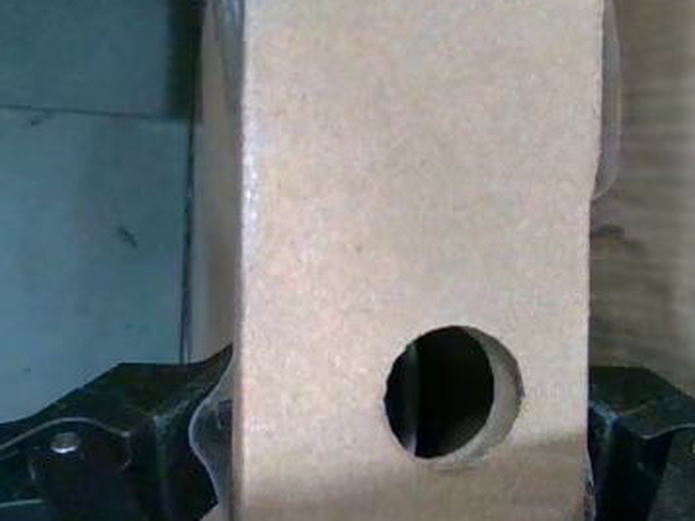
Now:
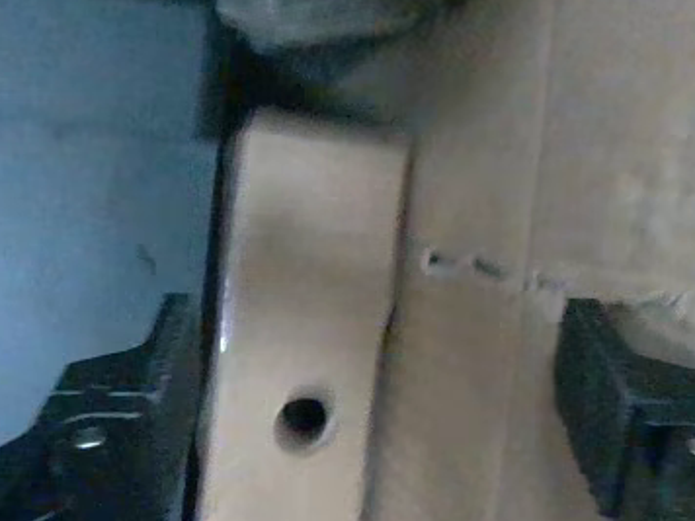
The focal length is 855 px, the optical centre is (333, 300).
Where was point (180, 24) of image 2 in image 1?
[143, 4]
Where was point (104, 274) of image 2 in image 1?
[86, 254]
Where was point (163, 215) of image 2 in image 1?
[140, 194]
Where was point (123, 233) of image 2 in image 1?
[103, 213]
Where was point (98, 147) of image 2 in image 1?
[73, 131]
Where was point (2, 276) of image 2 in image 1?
out of view
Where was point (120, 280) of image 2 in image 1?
[102, 259]
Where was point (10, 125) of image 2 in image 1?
out of view
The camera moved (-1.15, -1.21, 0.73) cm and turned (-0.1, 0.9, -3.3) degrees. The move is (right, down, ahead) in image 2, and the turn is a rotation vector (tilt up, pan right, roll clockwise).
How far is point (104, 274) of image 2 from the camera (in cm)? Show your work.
Match in image 1: (86, 254)
Lens distortion: small
With the camera's turn undone = (86, 254) rotated by (0.1, -0.9, 3.3) degrees = (74, 238)
Parallax in y = 238 − 274 = -36 px
Pixels from centre = 238 − 300 = -62 px
Depth = (focal length × move down − pixels from centre × move ahead) / parallax = (855 × (-1.21) − (-62) × 0.73) / (-36) = (-1034.55 − (-45.26)) / (-36) = -989.29 / (-36) = 27.5 cm
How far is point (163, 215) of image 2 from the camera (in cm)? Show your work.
Match in image 1: (140, 194)
Lens distortion: small
With the camera's turn undone = (140, 194) rotated by (0.1, -0.9, 3.3) degrees = (132, 181)
Parallax in y = 181 − 215 = -34 px
Pixels from centre = 181 − 300 = -119 px
Depth = (focal length × move down − pixels from centre × move ahead) / parallax = (855 × (-1.21) − (-119) × 0.73) / (-34) = (-1034.55 − (-86.87)) / (-34) = -947.68 / (-34) = 27.9 cm
